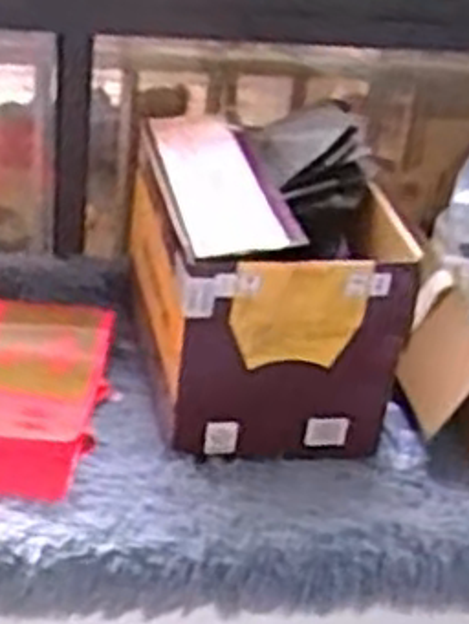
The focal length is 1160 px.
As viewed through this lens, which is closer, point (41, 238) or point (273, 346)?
point (273, 346)

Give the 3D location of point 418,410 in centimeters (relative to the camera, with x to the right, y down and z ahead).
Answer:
(24.0, 13.0, 151.2)

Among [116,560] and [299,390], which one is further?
[299,390]

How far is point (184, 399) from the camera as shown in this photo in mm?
1416

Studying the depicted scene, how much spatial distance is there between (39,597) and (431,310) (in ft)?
2.057

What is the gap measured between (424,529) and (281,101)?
90.6 cm

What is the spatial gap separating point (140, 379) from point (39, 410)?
0.209m

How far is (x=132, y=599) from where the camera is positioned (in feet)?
4.299

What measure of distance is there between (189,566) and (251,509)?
105mm

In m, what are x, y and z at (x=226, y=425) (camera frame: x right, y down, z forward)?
(-0.010, 0.140, 1.411)

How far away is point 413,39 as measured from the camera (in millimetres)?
1690

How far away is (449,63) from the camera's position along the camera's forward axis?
1.745 meters

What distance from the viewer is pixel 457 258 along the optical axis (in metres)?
1.551

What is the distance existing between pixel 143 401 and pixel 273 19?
59.9 centimetres

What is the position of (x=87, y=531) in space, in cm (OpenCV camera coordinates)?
(-16.8, 25.0, 129.7)

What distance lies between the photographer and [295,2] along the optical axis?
1.682 m

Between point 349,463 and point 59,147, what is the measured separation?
23.91 inches

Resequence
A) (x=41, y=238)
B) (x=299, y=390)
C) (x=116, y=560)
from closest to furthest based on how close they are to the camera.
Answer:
(x=116, y=560) → (x=299, y=390) → (x=41, y=238)

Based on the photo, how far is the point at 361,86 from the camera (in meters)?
1.814

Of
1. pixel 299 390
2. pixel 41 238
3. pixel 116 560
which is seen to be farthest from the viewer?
pixel 41 238

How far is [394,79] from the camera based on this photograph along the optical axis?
1791 mm

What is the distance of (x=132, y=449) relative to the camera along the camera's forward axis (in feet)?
4.700
